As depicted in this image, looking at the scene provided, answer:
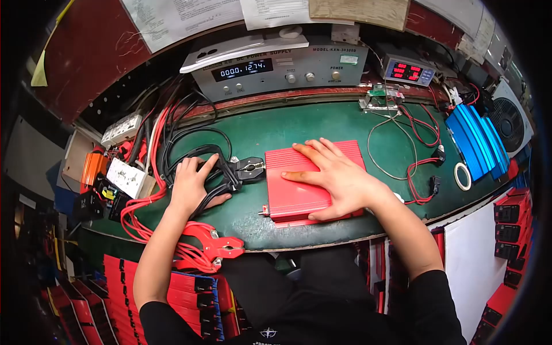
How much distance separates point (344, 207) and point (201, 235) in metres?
0.30

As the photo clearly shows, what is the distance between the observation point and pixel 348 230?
35.1 cm

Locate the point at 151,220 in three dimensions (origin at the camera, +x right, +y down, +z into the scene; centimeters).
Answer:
(-36.6, 13.6, 43.2)

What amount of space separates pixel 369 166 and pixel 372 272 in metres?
0.61

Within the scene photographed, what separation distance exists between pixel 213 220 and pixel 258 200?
0.399 feet

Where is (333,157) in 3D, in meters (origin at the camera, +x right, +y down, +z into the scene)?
(0.114, -0.034, 0.320)

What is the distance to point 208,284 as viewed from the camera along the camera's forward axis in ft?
1.84

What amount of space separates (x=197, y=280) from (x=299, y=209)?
481mm

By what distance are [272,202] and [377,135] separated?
0.34m

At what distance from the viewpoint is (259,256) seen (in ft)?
1.75

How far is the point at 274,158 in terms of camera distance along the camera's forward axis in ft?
1.18

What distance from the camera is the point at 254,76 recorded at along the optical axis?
1.263 ft

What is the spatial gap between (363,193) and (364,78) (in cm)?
39.5

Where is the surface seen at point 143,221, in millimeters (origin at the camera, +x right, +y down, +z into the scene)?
(-392, 139, 417)

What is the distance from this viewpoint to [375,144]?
0.41 m

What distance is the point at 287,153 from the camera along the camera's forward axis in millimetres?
360

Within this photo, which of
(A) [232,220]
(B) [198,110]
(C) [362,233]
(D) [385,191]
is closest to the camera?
(D) [385,191]

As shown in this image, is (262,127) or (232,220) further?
(262,127)

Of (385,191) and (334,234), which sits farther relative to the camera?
(334,234)

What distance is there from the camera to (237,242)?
0.34m

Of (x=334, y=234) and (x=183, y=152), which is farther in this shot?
(x=183, y=152)

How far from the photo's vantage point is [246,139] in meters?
0.47

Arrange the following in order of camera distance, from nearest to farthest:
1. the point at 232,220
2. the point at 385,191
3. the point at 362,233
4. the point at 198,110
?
the point at 385,191 → the point at 362,233 → the point at 232,220 → the point at 198,110
